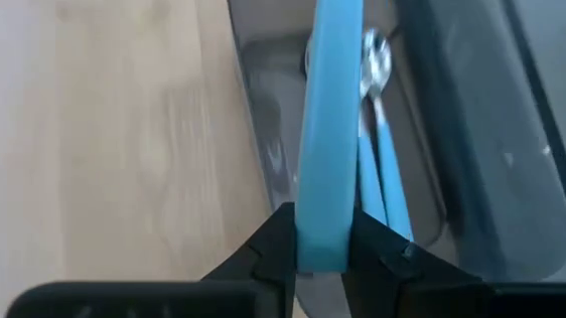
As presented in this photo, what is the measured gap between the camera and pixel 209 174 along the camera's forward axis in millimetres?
214

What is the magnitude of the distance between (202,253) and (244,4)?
18.3cm

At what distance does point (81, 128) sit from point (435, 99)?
0.796 feet

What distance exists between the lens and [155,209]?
0.204 meters

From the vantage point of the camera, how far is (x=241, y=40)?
239 mm

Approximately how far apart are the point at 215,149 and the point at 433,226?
6.14 inches

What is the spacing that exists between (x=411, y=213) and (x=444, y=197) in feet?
0.089

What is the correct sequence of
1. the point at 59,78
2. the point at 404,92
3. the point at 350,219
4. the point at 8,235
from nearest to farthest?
the point at 350,219 → the point at 8,235 → the point at 59,78 → the point at 404,92

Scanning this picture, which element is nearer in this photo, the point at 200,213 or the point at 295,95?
the point at 200,213

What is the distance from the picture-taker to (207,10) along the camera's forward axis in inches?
9.50

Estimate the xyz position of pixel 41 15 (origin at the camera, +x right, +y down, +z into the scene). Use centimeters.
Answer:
(-16.5, -9.8, 22.1)

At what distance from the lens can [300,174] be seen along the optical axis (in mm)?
87

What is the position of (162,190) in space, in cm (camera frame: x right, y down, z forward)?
(-7.6, 2.0, 20.7)

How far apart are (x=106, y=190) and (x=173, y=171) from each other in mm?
42

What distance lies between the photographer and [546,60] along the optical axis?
28.6 cm

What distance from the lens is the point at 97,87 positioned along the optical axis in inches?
8.49

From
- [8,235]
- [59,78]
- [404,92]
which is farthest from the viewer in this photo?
[404,92]

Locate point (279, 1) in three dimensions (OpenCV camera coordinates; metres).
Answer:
(-0.003, -0.122, 0.252)

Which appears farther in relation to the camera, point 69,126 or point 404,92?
point 404,92

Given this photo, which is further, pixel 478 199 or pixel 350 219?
pixel 478 199

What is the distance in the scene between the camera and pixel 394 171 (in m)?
0.216

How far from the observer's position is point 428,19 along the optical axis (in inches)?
9.35

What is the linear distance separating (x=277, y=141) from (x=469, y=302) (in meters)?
0.188
